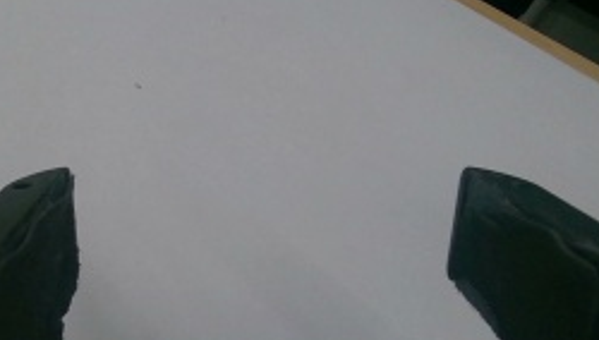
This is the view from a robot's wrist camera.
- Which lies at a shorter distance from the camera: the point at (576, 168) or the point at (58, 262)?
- the point at (58, 262)
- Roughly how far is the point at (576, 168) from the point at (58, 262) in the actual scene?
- 0.270 meters
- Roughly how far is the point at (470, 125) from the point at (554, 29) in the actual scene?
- 1.525 meters
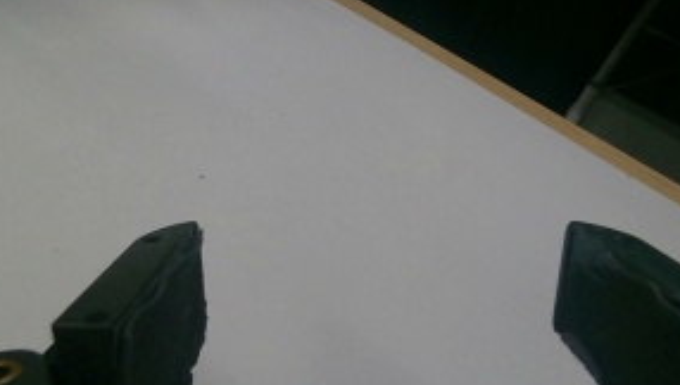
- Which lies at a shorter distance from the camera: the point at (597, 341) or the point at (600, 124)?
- the point at (597, 341)
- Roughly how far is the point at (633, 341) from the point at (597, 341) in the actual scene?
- 0.009 meters
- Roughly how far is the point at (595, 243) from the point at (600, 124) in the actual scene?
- 1.755 meters
